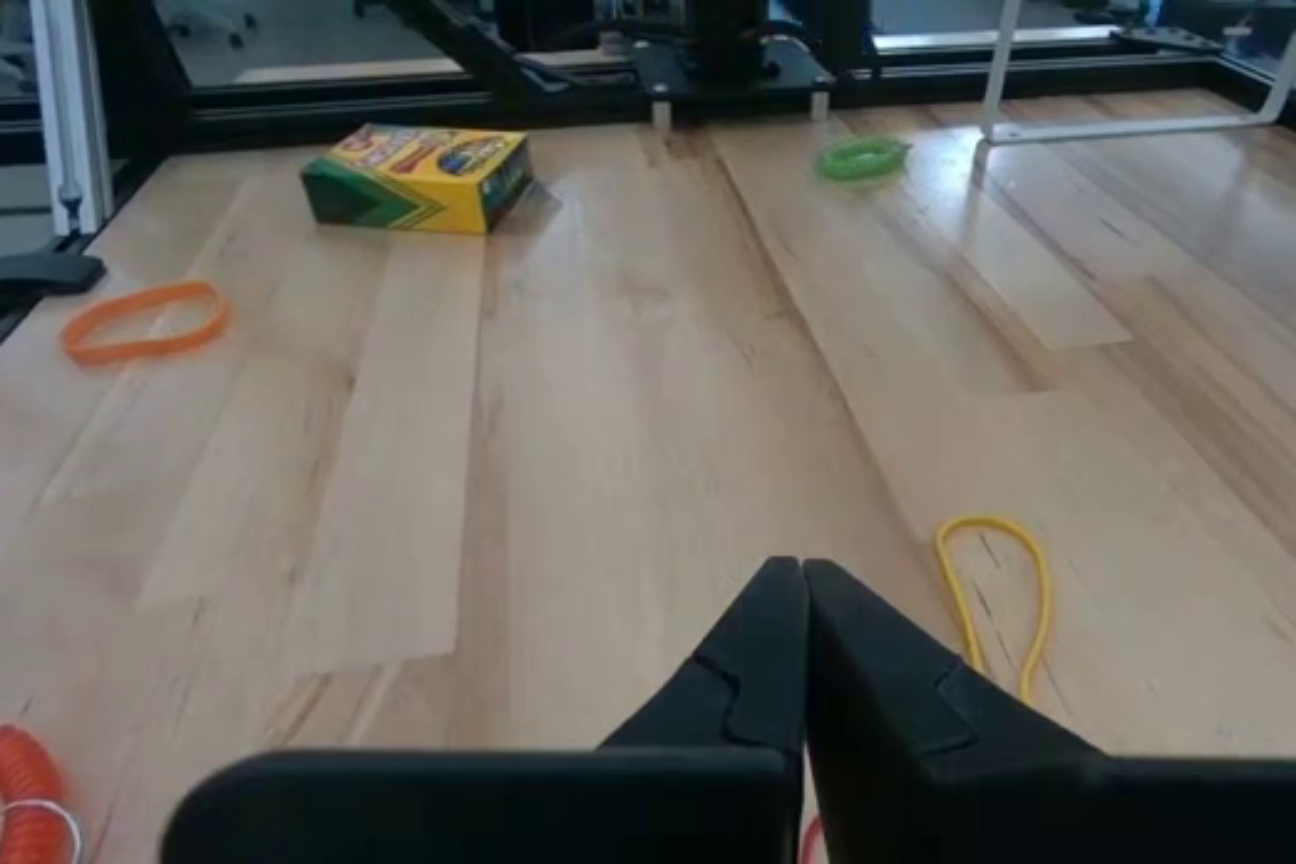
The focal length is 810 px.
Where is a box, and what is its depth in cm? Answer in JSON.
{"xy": [408, 177], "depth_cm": 40.0}
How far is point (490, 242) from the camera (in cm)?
40.5
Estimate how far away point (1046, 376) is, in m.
0.319
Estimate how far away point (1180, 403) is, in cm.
30.5
